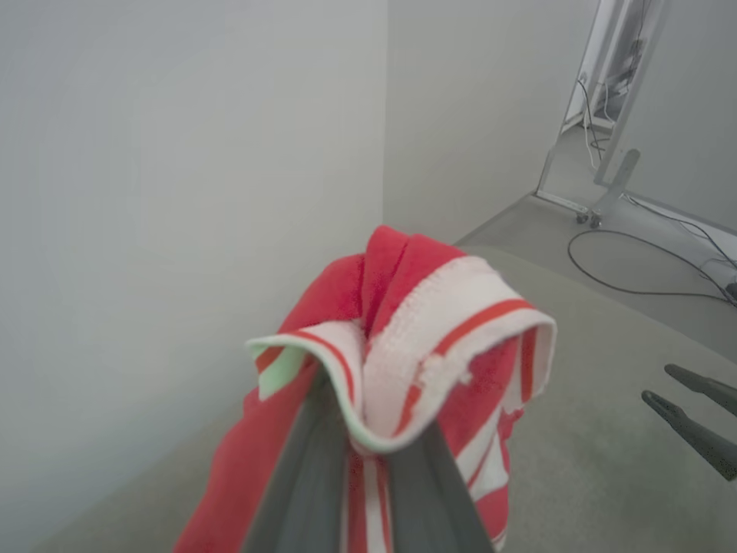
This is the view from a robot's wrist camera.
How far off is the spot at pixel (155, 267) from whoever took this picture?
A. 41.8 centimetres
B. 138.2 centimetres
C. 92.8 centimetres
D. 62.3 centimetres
A
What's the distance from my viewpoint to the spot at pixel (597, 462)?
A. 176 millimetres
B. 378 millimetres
B
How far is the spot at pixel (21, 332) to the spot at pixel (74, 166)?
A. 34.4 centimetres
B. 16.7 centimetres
B
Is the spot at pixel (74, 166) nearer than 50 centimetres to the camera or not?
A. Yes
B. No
A
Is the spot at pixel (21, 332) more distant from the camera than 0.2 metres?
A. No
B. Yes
B
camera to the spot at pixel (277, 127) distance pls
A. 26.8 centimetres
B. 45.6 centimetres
B
